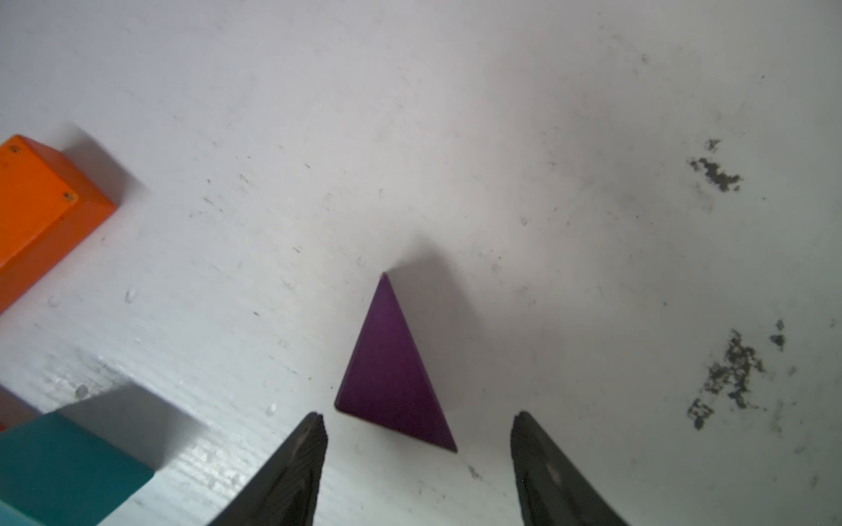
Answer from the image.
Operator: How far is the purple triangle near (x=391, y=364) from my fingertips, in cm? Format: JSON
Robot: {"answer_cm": 2.3}
